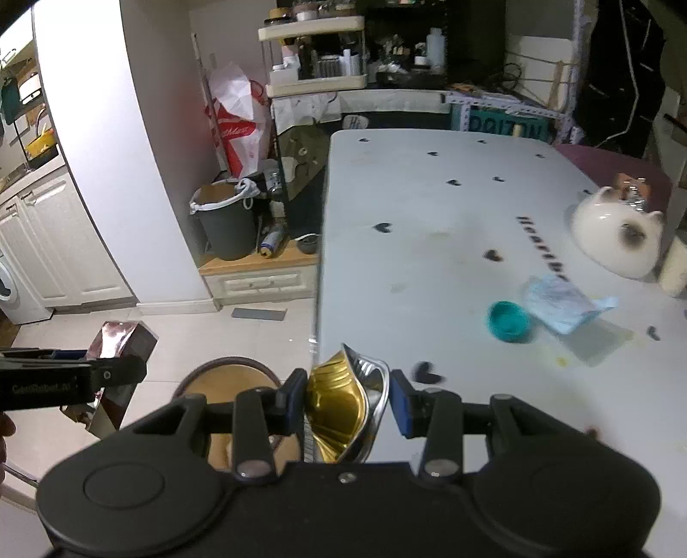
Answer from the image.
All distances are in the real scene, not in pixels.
<question>Please estimate how far pixel 590,276 lies from pixel 533,96. Roughly is fine.</question>
<answer>95 cm</answer>
<question>Compute the depth of pixel 386,135 in camera coordinates. Roughly is fine.</question>
<answer>78 cm</answer>
<question>Estimate the camera's range to pixel 533,96. Roughly is fine.</question>
<answer>89 cm</answer>
<question>Between pixel 452,220 and pixel 464,274, which is further from where the shot was taken?</question>
<answer>pixel 452,220</answer>
